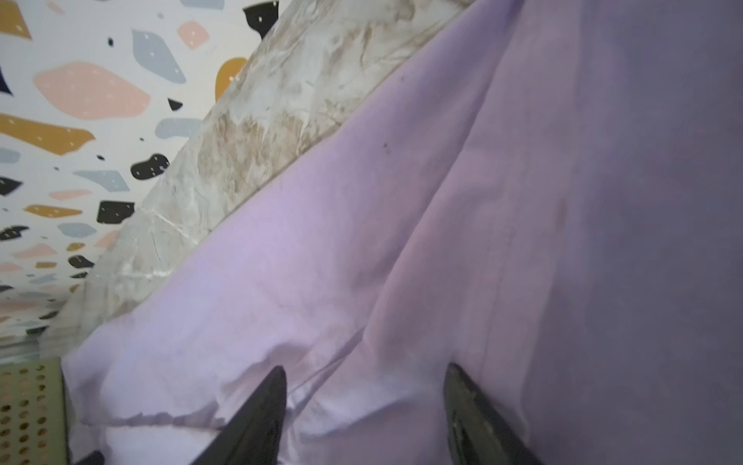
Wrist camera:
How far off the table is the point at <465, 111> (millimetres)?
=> It's 0 millimetres up.
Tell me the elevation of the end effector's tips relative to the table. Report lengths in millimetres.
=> I'd estimate 20 millimetres.
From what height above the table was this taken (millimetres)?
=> It's 103 millimetres up.
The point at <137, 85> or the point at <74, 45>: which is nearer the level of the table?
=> It's the point at <137, 85>.
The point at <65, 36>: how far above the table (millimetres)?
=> It's 77 millimetres up.
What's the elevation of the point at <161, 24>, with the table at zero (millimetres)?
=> It's 41 millimetres up.
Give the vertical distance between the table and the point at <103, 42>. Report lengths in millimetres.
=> It's 62 millimetres up.
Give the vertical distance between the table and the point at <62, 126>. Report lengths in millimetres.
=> Its height is 65 millimetres.
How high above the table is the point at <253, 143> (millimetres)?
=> Its height is 0 millimetres.
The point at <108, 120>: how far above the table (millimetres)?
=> Its height is 43 millimetres.
